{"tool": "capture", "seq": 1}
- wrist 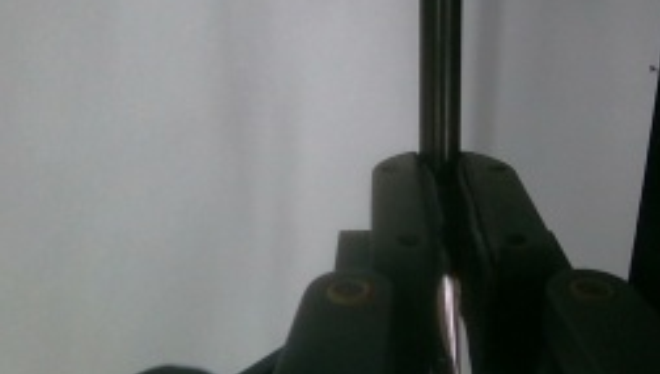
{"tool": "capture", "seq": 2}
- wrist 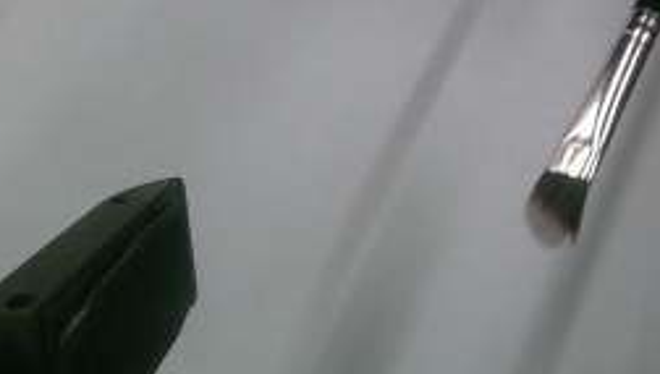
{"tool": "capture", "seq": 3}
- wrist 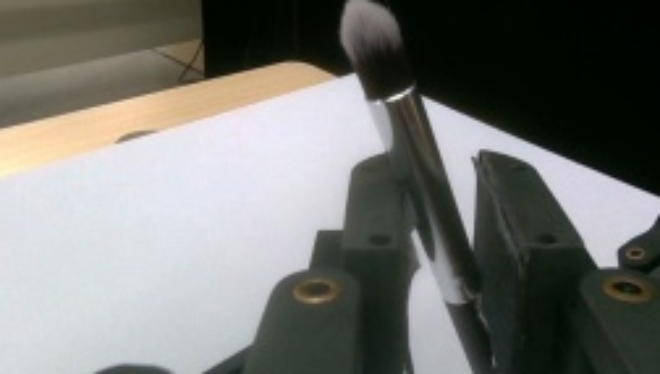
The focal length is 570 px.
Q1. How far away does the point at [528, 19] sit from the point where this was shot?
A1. 98.4cm

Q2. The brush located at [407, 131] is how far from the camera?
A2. 8.3cm

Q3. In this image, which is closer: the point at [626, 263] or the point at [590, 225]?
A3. the point at [626, 263]

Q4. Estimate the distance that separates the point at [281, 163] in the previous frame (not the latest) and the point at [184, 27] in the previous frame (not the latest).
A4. 7.0cm

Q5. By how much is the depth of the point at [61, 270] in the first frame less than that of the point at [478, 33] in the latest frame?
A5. 89.1cm

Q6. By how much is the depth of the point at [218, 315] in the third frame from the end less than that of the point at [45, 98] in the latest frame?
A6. 152.4cm

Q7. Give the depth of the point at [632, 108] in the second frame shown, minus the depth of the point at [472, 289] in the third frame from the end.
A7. 11.0cm

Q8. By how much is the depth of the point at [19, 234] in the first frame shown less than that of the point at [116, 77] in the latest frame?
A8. 168.9cm

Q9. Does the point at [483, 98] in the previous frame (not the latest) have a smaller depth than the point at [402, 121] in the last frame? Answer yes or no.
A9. no

